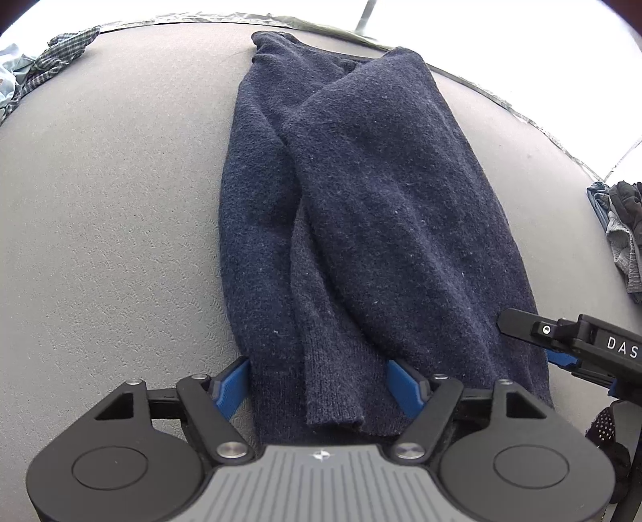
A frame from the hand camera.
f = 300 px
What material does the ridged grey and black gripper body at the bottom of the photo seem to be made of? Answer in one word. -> Plastic
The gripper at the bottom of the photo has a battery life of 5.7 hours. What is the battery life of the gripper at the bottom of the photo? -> 5.7 hours
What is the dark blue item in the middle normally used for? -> Wearing to keep warm
Farther one, the surface at x=375, y=77 or the navy knit sweater near x=361, y=201? -> surface at x=375, y=77
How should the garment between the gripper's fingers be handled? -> Gently, without snagging or stretching it
Distance of the surface at x=376, y=173 from the lens (mm)? Just the number. -> 179
What's farther from the viewpoint: the surface at x=323, y=339 or the surface at x=120, y=190? -> surface at x=120, y=190
